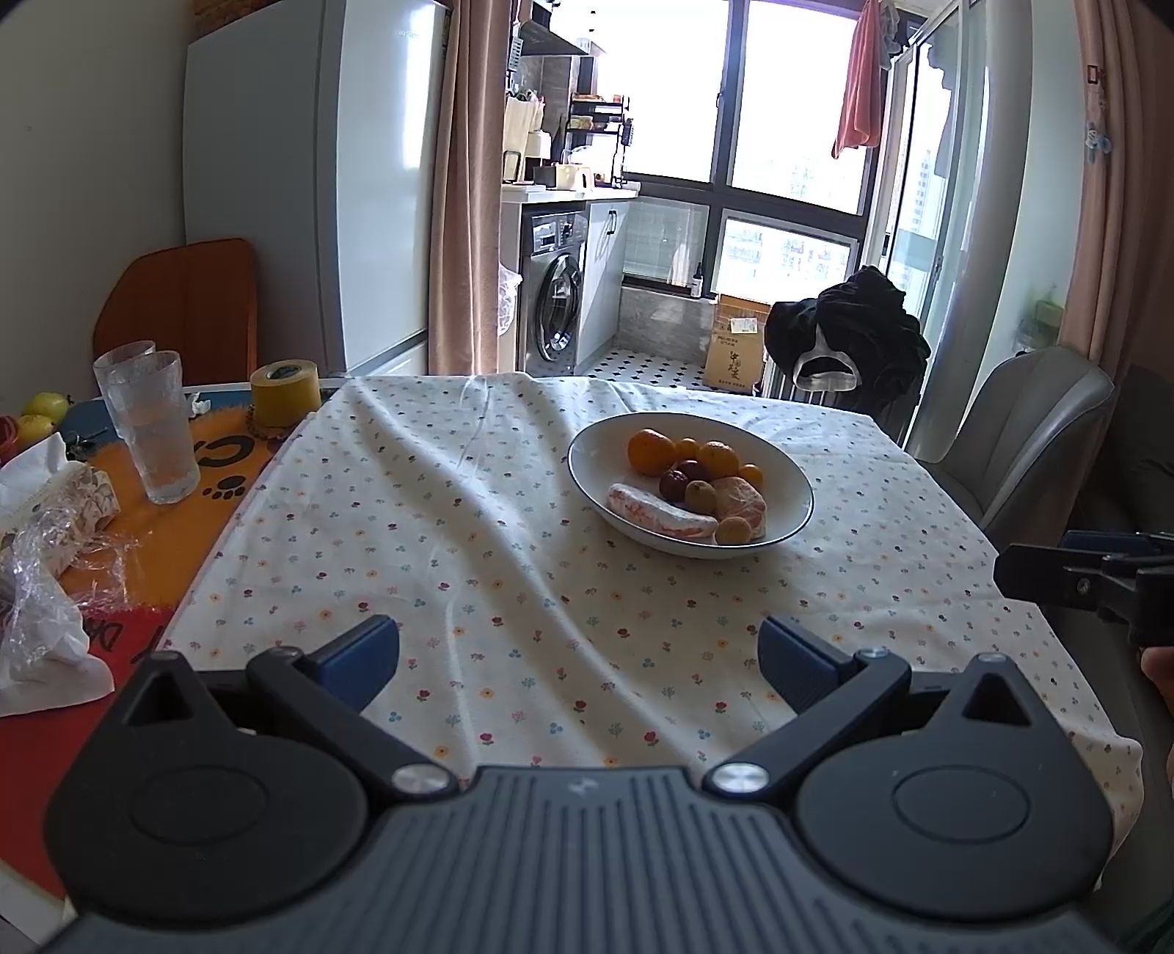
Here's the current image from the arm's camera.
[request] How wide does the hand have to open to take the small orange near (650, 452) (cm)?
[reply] Approximately 4.2 cm.
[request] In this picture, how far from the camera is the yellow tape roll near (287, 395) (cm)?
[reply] About 52.1 cm.
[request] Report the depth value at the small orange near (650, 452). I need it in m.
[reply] Close to 0.478 m.
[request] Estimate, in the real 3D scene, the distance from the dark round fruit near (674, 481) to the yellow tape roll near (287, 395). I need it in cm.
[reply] I get 41.0 cm.
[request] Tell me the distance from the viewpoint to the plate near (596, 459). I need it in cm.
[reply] That's 47.5 cm.
